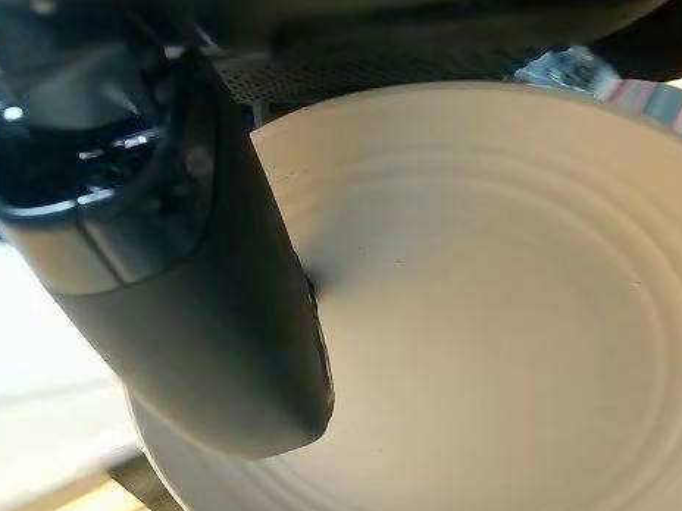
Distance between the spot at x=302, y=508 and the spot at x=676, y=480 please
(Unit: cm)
12.6cm.

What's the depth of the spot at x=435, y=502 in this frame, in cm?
16.6cm.

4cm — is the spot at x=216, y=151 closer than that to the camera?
No.

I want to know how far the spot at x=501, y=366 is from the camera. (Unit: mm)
142mm.

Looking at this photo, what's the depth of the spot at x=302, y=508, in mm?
173mm.

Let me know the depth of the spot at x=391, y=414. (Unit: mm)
157mm.

